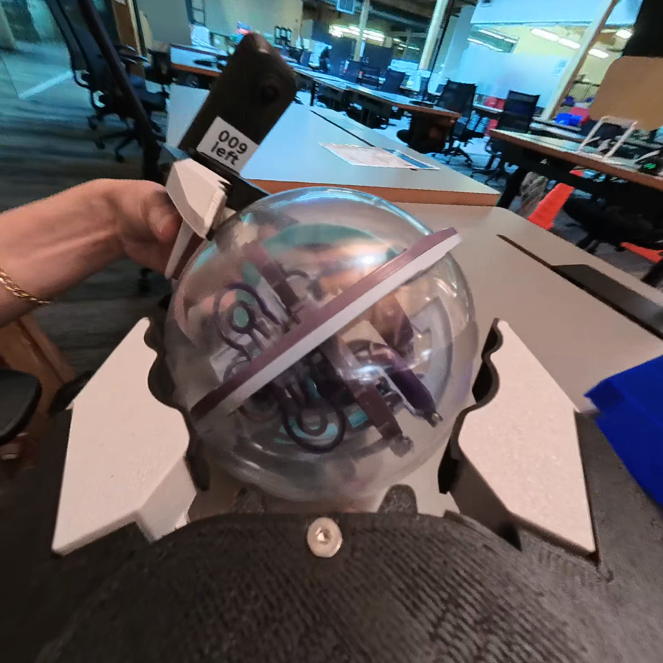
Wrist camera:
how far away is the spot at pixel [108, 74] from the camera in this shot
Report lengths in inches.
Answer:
~92.1 inches
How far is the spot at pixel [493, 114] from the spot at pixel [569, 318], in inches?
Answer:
~209.9 inches
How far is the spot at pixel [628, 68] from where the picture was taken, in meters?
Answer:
~1.332 meters
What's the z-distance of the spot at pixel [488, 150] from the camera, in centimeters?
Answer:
~405.7 centimeters
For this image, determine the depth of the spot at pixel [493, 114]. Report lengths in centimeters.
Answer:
~427.6 centimeters
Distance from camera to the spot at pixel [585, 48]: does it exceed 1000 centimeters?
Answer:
no
